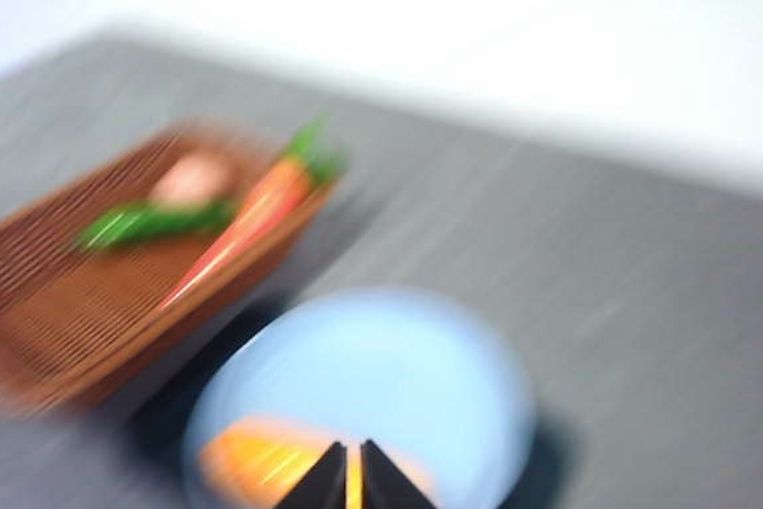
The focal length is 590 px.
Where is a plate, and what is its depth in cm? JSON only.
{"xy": [419, 372], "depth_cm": 43.1}
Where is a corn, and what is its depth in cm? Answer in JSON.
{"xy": [263, 460], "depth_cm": 34.2}
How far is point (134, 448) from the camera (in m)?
0.401
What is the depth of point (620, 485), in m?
0.381
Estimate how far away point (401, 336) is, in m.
0.446
